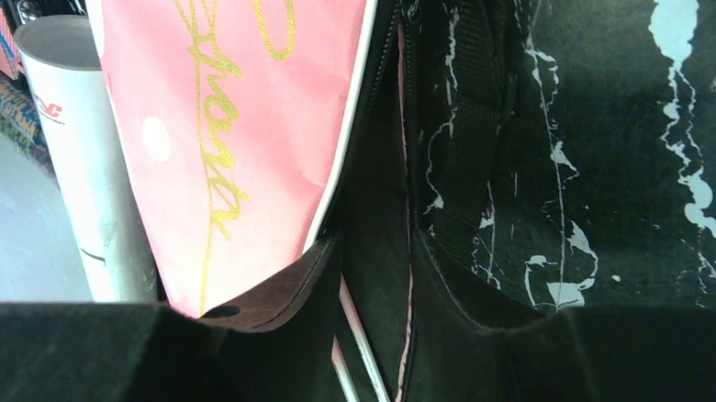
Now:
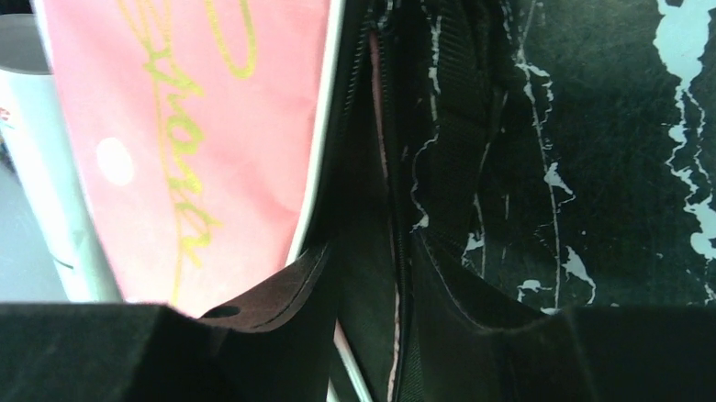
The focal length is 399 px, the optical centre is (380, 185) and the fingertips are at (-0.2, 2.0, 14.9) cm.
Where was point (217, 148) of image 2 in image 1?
[250, 125]
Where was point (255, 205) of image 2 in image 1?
[283, 179]
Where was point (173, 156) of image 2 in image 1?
[208, 133]
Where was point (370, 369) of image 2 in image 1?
[382, 353]
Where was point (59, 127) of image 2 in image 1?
[98, 117]
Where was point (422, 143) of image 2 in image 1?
[438, 127]
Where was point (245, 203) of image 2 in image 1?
[278, 177]
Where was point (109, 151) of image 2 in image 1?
[151, 129]
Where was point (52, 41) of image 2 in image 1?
[105, 28]
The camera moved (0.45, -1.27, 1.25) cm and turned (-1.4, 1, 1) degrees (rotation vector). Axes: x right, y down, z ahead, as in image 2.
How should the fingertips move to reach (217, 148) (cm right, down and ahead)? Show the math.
Match in image 1: (250, 125)
Lens distortion: small
With the camera's turn undone = (250, 125) rotated by (1.4, -1, -1) degrees = (241, 117)
Shift in y = 117 - 148 = -31 px
Pixels from centre = 117 - 185 = -68 px
Depth = (focal length * move down - pixels from centre * move ahead) / shift = (399 * (-1.27) - (-68) * 1.25) / (-31) = (-506.73 - (-85)) / (-31) = -421.73 / (-31) = 13.6 cm
Right of the camera = (x - centre x) * depth / focal length = (217 - 380) * 13.6 / 399 = -5.6 cm
Down from the camera = (y - centre y) * depth / focal length = (148 - 185) * 13.6 / 399 = -1.3 cm
From the fingertips = (right, down, depth) - fingertips = (-5.6, -1.3, 13.6) - (-0.2, 2.0, 14.9) = (-5.4, -3.3, -1.3) cm
Between the fingers? no
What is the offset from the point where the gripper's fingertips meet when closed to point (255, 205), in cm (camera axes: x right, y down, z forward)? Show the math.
Match in image 1: (283, 179)
Lens distortion: small
With the camera's turn undone = (283, 179) rotated by (1.4, -1, -1) degrees = (275, 171)
Shift in y = 171 - 205 = -34 px
Pixels from centre = 171 - 185 = -14 px
Depth = (focal length * move down - pixels from centre * move ahead) / shift = (399 * (-1.27) - (-14) * 1.25) / (-34) = (-506.73 - (-17.5)) / (-34) = -489.23 / (-34) = 14.4 cm
Right of the camera = (x - centre x) * depth / focal length = (255 - 380) * 14.4 / 399 = -4.5 cm
Down from the camera = (y - centre y) * depth / focal length = (205 - 185) * 14.4 / 399 = 0.7 cm
From the fingertips = (right, down, depth) - fingertips = (-4.5, 0.7, 14.4) - (-0.2, 2.0, 14.9) = (-4.3, -1.3, -0.5) cm
Between the fingers? maybe
